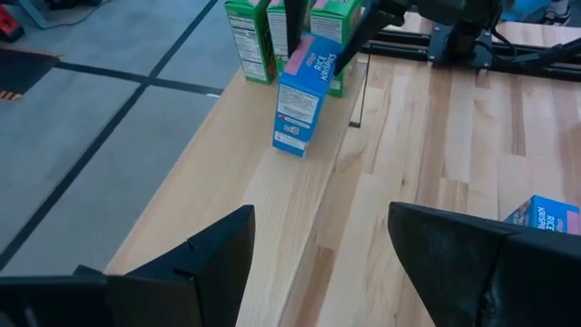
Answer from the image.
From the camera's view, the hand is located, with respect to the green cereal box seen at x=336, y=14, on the left.
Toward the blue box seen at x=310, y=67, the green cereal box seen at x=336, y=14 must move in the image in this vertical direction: down.
